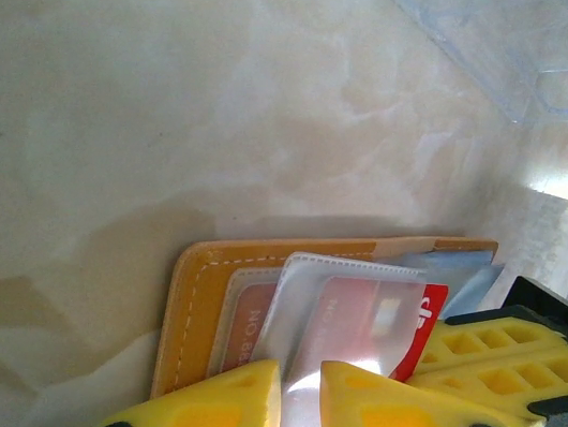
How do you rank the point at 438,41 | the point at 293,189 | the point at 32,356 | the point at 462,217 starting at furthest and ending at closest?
the point at 462,217 → the point at 438,41 → the point at 293,189 → the point at 32,356

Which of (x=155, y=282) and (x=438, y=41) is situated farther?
(x=438, y=41)

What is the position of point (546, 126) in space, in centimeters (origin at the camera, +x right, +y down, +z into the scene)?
(13.1, -4.4, 20.7)

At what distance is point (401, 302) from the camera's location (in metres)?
0.11

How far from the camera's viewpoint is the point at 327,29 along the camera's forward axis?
0.08 metres

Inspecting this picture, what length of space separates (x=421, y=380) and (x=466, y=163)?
0.253 feet

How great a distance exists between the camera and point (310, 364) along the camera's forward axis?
9.8 cm

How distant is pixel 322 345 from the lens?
98 mm

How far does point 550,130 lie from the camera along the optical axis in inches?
8.52

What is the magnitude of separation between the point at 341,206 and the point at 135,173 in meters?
0.05

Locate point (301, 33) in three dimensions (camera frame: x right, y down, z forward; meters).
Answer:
(0.003, -0.033, 0.078)

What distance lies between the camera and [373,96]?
0.324 ft

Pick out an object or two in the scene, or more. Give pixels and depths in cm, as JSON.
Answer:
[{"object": "card holder", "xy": [190, 310], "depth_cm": 7.3}]

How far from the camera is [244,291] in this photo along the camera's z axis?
8.0 cm

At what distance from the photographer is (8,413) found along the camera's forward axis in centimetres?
6.1

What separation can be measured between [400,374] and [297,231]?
0.203 feet

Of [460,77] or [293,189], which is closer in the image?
[293,189]

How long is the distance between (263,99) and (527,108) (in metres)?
0.15
